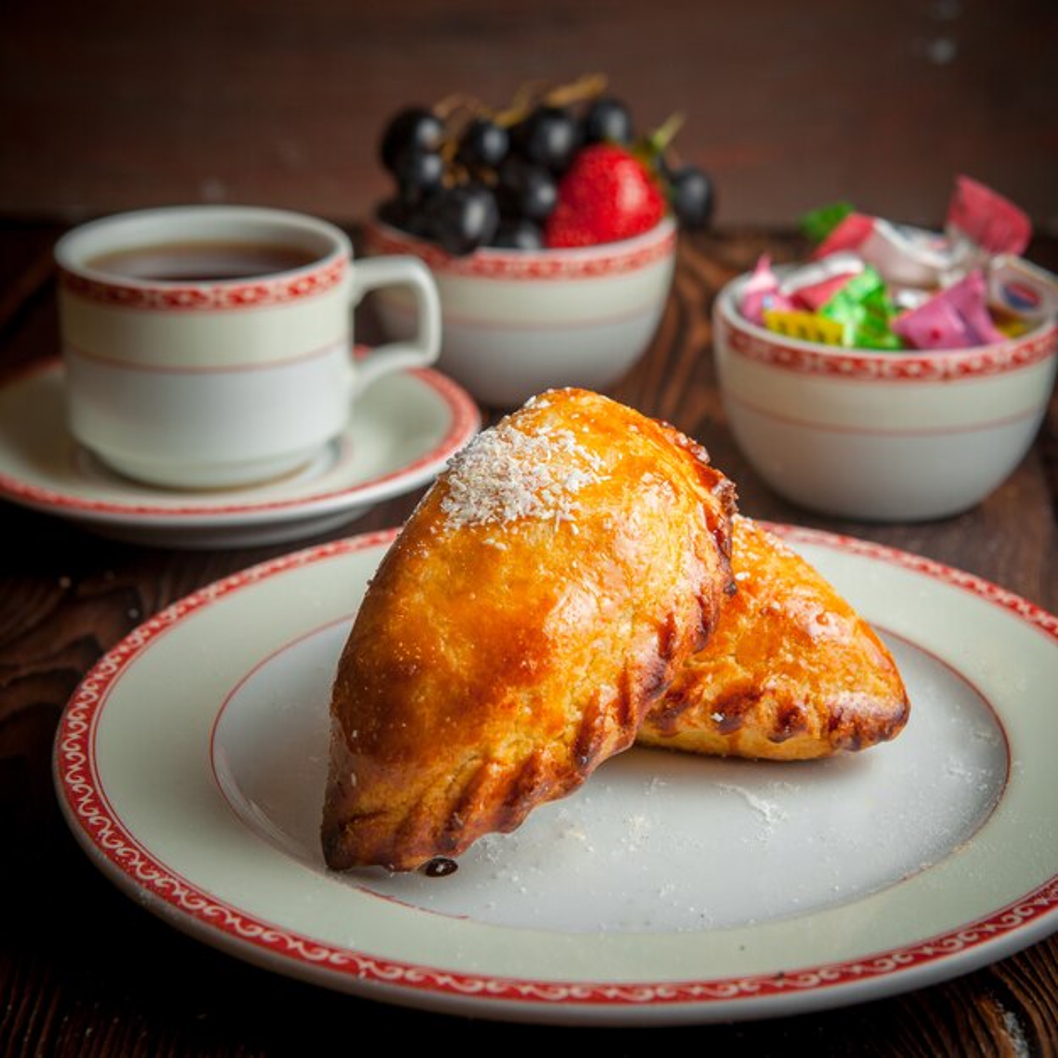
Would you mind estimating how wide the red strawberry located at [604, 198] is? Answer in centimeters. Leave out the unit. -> 3.8
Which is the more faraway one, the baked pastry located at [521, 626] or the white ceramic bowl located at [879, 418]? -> white ceramic bowl
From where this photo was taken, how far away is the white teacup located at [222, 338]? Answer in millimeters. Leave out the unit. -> 695
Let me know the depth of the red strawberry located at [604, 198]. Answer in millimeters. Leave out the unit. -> 796
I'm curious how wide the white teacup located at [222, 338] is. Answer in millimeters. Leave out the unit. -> 78
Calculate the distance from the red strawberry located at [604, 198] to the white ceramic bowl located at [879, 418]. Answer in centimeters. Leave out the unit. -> 14.2
